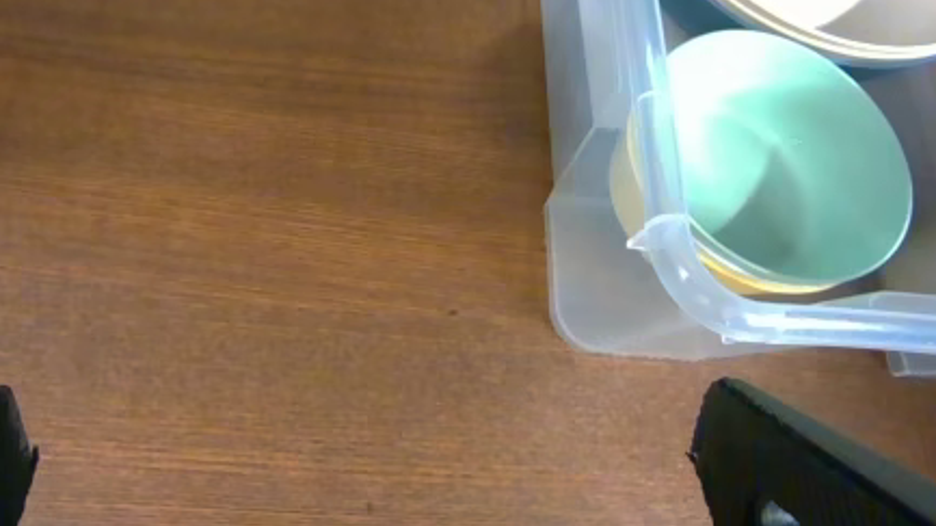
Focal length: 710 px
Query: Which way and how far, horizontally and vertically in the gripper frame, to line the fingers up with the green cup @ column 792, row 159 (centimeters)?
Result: right 21.3 cm, down 7.6 cm
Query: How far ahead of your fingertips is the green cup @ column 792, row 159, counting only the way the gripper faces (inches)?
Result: 9.8 in
